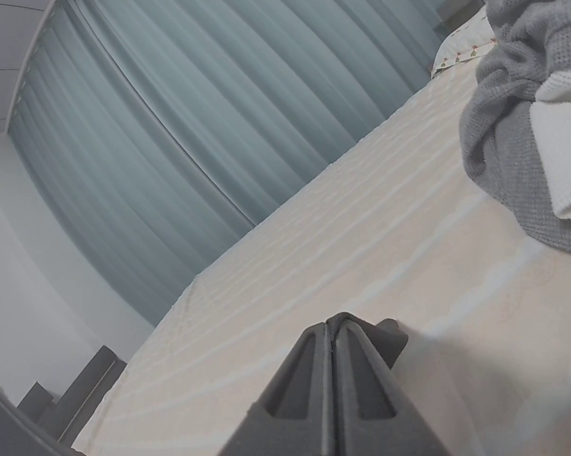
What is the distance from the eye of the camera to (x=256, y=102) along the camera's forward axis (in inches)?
49.07

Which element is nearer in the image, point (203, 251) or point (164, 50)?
point (164, 50)

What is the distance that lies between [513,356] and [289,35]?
1449 millimetres

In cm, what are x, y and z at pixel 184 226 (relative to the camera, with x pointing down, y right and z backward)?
(0.2, -69.5, -167.2)

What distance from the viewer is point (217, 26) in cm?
108.3

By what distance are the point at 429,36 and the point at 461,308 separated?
1493 mm

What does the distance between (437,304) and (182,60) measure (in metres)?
1.624

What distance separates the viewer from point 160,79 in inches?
49.67

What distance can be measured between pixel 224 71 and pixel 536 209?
147.6 cm

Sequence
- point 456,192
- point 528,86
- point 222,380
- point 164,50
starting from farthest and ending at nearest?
point 164,50, point 222,380, point 456,192, point 528,86

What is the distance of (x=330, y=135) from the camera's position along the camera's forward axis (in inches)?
49.41

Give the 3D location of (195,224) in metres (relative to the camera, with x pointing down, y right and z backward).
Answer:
(-0.013, -0.610, -1.648)

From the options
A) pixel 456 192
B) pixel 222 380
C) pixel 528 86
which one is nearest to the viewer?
pixel 528 86

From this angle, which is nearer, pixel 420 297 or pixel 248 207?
pixel 420 297

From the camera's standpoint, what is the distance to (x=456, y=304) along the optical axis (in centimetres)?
13.1

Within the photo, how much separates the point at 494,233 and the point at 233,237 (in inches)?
61.84

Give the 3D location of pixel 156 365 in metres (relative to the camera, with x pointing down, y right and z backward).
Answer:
(0.345, -0.328, -0.555)

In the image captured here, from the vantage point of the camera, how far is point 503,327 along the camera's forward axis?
95 millimetres

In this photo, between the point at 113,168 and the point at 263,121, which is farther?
the point at 113,168

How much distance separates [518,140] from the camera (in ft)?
0.366

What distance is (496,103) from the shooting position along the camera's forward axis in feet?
0.417

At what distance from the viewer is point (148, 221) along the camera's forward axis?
5.614 ft

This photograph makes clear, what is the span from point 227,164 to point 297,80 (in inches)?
24.73
